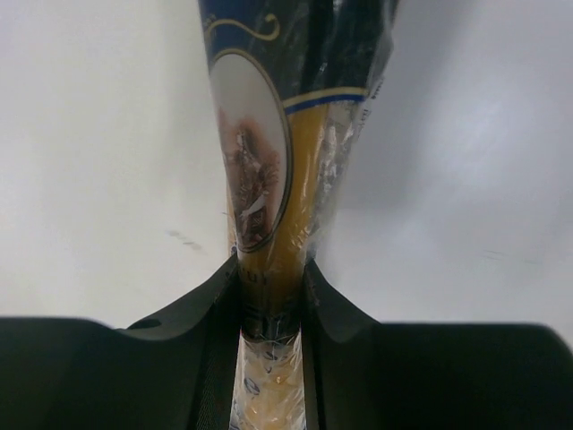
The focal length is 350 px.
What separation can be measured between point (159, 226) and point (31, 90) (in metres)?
0.085

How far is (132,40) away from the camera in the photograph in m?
0.145

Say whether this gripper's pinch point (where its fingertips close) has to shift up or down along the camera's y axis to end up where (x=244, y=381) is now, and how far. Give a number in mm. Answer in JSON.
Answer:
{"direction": "down", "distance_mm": 45}

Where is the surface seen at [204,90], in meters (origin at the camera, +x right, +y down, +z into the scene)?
(-0.035, -0.055, 0.151)

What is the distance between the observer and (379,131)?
0.149m

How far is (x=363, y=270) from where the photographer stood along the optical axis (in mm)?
186

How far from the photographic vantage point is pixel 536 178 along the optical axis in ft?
0.493

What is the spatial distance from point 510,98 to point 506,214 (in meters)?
0.053

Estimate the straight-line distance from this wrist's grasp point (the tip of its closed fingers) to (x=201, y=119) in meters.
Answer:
0.069

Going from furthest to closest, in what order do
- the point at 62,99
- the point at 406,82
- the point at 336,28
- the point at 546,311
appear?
the point at 546,311 > the point at 62,99 > the point at 406,82 > the point at 336,28

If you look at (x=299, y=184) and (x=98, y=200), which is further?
(x=98, y=200)

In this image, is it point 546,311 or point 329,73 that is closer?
point 329,73

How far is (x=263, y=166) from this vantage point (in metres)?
0.088

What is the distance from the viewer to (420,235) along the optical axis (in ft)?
0.562

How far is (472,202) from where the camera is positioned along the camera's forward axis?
159 millimetres

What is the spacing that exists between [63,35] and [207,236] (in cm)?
10.9

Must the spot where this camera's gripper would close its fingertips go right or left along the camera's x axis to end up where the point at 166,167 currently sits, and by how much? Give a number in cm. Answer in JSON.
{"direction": "left", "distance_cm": 5.2}

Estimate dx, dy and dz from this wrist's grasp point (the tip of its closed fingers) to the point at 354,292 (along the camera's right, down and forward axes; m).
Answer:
(0.044, 0.024, 0.044)

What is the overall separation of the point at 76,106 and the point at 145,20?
5.4 centimetres

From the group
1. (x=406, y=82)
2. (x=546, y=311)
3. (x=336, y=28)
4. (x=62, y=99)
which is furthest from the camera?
(x=546, y=311)

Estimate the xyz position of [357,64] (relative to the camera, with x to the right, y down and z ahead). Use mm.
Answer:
(16, -35, 80)

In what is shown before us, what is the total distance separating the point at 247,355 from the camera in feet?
0.407

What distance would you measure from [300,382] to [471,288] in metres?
0.107

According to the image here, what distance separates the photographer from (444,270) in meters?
0.179

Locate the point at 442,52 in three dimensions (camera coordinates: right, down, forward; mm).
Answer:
(59, -63, 132)

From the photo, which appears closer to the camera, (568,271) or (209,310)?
(209,310)

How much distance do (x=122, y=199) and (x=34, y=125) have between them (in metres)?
0.053
